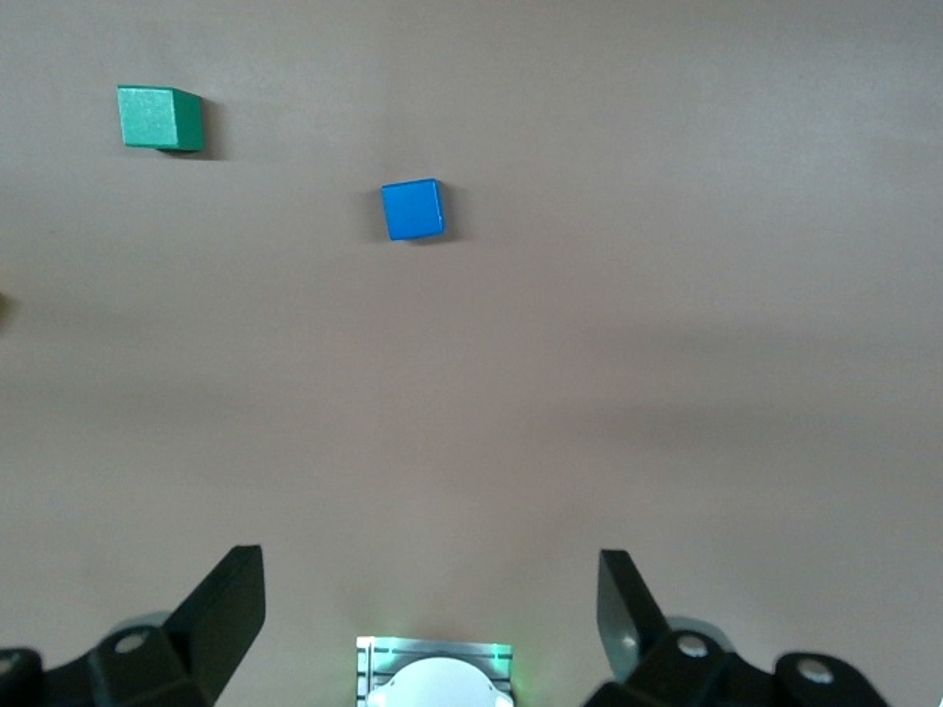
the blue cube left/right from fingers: left 40 millimetres
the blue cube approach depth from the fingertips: 369 millimetres
